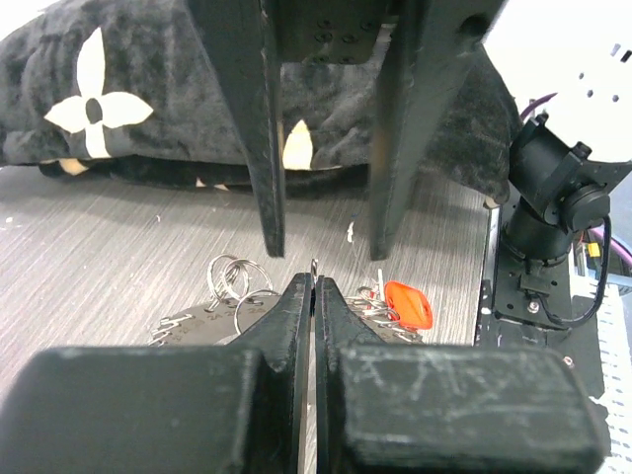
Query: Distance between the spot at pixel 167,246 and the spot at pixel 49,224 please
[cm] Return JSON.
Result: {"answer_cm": 17.6}
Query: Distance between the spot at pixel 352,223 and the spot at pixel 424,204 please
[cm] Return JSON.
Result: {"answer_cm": 9.5}
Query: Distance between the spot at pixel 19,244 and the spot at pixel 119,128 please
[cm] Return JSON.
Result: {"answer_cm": 21.3}
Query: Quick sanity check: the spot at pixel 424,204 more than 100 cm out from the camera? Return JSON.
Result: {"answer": false}
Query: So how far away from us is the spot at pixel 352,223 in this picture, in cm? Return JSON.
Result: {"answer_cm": 47.0}
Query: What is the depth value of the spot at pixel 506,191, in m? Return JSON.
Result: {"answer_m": 0.339}
